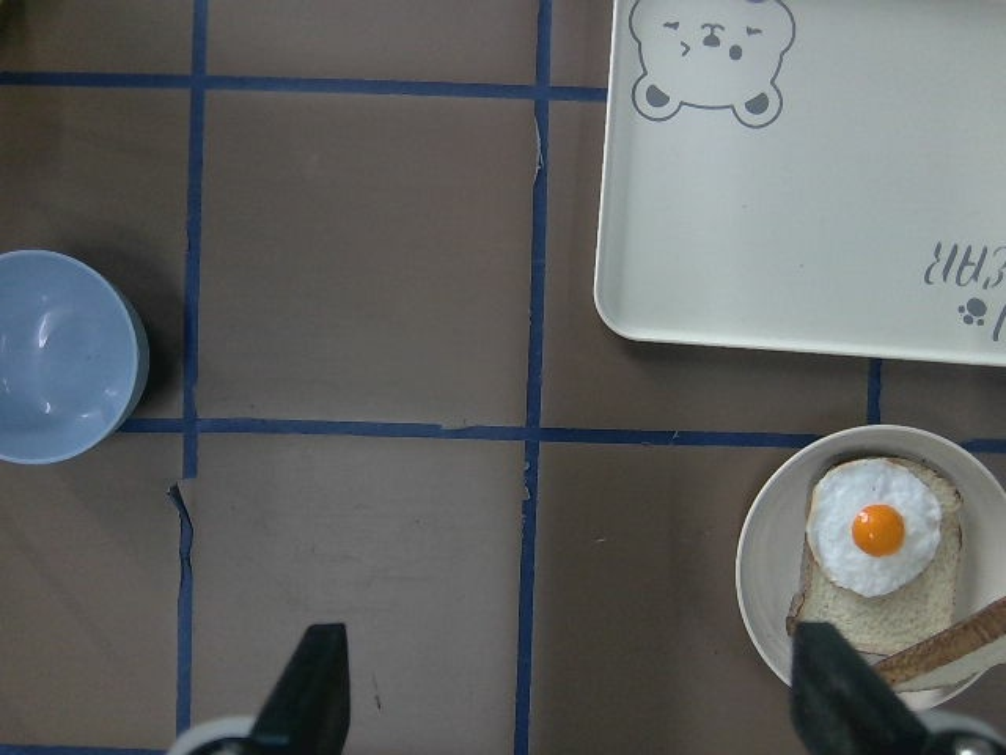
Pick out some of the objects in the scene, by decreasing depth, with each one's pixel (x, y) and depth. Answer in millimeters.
- white rectangular tray: [789, 175]; 508 mm
- white plate: [772, 537]; 507 mm
- light blue bowl: [74, 354]; 501 mm
- bread slice: [887, 625]; 497 mm
- fried egg: [873, 526]; 481 mm
- bread slice: [976, 644]; 389 mm

